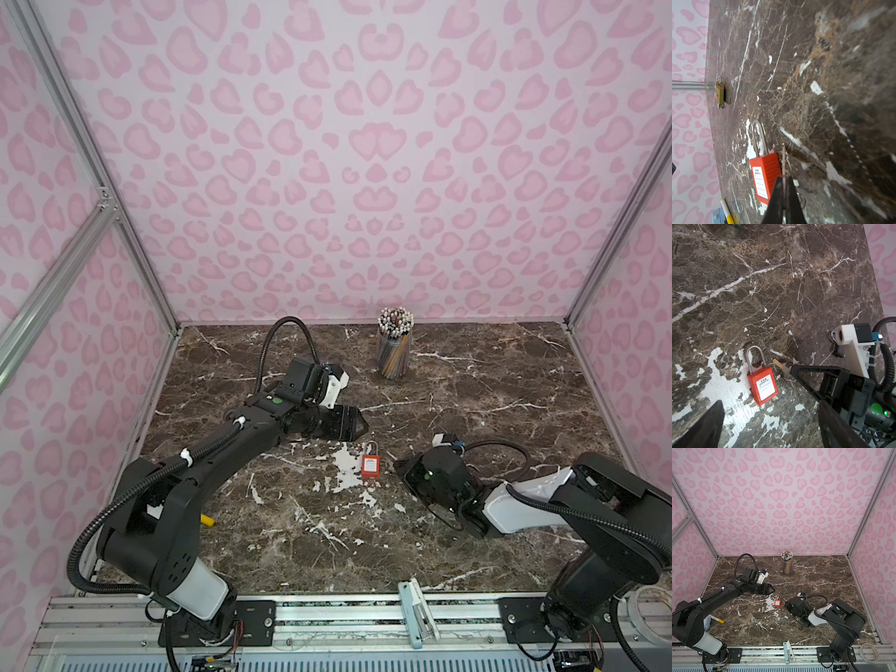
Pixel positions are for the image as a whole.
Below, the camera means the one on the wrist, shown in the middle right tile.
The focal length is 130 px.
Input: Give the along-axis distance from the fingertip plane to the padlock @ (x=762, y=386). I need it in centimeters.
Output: 8.3 centimeters.
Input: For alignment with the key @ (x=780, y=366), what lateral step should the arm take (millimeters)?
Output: Right 24 millimeters.
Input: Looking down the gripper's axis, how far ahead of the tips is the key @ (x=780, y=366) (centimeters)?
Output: 13.0 centimeters.
